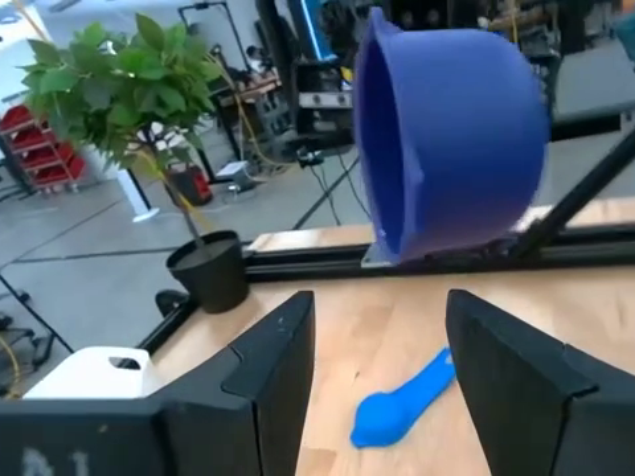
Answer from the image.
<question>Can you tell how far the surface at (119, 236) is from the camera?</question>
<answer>15 feet</answer>
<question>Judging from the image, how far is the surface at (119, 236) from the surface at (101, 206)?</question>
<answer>4 feet</answer>
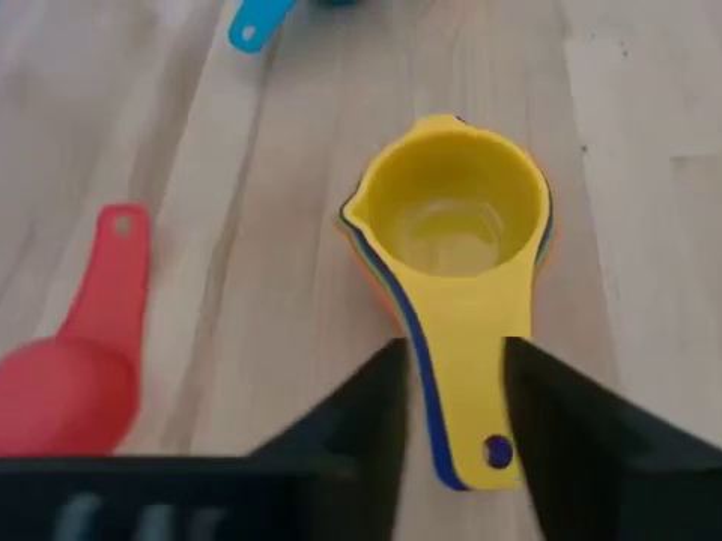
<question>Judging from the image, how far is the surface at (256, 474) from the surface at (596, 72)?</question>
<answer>1 foot</answer>
